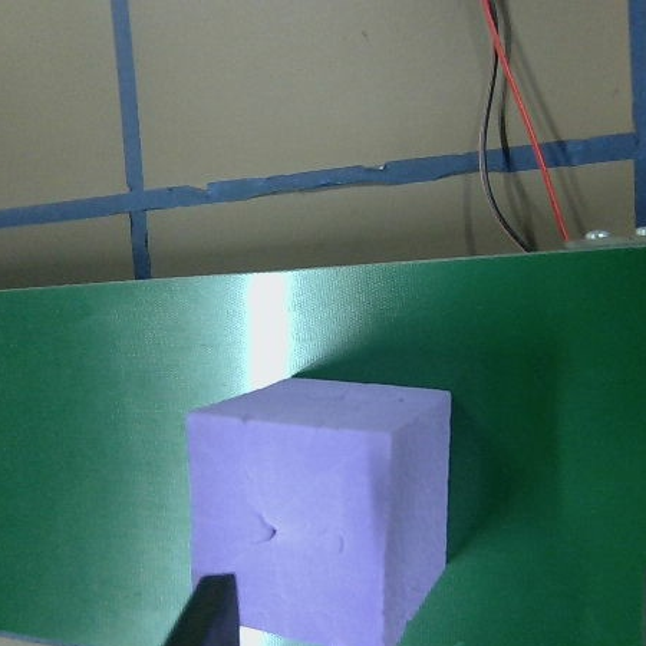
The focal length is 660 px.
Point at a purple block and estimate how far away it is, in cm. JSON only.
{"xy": [320, 508], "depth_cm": 17.1}
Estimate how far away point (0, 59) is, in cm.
34.6
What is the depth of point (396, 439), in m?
0.167
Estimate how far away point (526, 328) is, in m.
0.207
